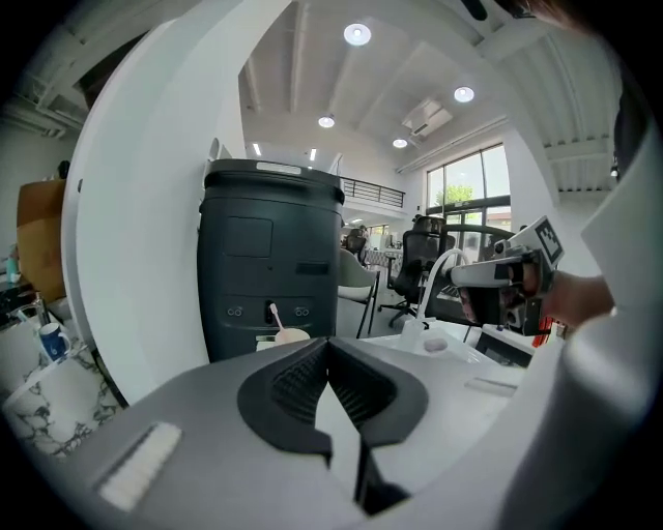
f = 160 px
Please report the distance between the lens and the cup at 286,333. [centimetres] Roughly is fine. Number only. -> 35
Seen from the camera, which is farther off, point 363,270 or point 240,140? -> point 240,140
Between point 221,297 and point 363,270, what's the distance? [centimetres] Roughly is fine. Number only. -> 84
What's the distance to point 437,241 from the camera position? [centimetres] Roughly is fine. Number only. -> 127
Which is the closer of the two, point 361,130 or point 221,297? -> point 221,297
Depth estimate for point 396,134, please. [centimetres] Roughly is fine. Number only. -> 475
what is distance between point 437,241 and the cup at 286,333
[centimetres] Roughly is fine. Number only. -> 150
